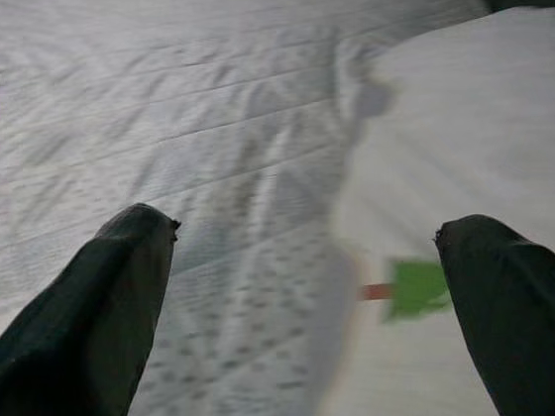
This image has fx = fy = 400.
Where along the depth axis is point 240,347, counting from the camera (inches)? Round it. I'd estimate 12 inches.
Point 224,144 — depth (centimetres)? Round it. Maybe 51 centimetres.
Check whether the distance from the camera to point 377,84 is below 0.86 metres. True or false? True
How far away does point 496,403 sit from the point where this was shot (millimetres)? 80 millimetres from the camera.
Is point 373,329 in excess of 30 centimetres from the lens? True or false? False
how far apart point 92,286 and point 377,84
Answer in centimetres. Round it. That's roughly 39 centimetres.
